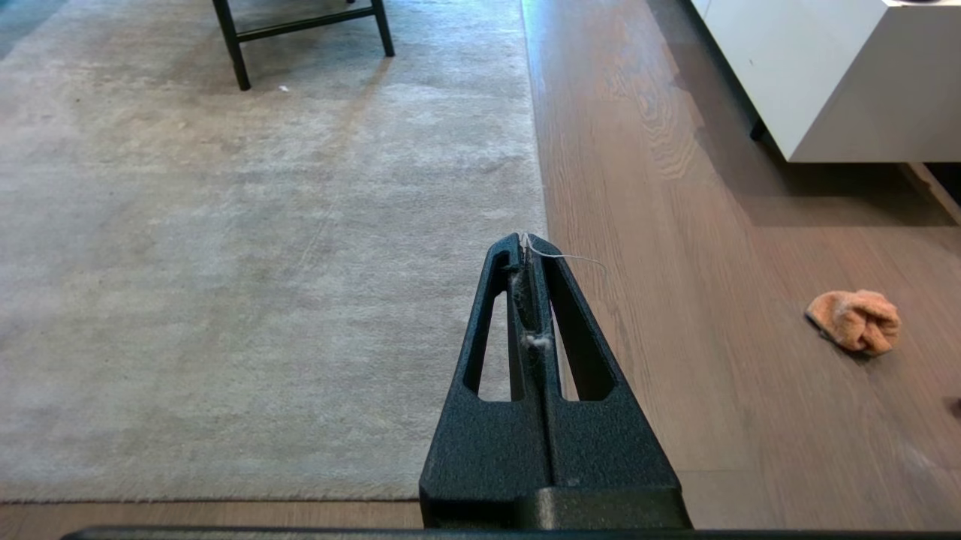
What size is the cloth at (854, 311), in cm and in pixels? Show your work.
Physical size ≈ 10.3 cm
Edge pixels: (847, 350), (859, 290)
Size in pixels = √((859 - 847)² + (350 - 290)²) = 61 px
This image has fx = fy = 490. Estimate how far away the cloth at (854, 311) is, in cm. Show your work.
Distance from the camera = focal length · physical size / size in pixels = 490 · 10.3 / 61 = 82.7 cm
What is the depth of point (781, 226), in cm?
100.1
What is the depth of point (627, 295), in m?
0.891
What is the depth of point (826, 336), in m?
0.842
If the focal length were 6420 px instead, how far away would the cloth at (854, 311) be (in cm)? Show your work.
Distance from the camera = focal length · physical size / size in pixels = 6420 · 10.3 / 61 = 1084.0 cm
